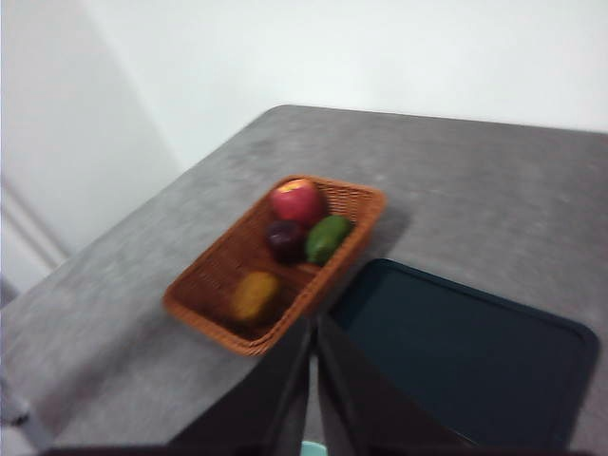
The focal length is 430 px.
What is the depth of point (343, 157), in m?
0.796
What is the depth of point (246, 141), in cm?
95.5
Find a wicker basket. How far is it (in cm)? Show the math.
Pixel: (199, 296)
Edges: (204, 332), (359, 185)
Span in the image = √((359 − 204)² + (332 − 185)²) = 214 px
Physical span ≈ 28.5 cm
Depth = focal length × physical span ÷ span in the image = 430 × 28.5 ÷ 214 = 57.3 cm
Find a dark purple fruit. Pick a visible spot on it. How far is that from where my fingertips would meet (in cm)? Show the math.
Where the fingertips would meet: pixel (314, 329), depth ≈ 12.3 cm
Dark purple fruit: pixel (286, 237), depth ≈ 56.7 cm
Ahead = object depth − fingertip depth = 56.7 − 12.3 = 44.4 cm
Right of the fingertips ≈ -3.4 cm
Down from the fingertips ≈ -1.6 cm
Total distance = √(ahead² + right² + down²) = √(44.4² + (-3.4)² + (-1.6)²) = 44.6 cm
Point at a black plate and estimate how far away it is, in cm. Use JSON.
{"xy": [499, 368], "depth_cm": 42.4}
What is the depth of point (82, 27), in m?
1.255
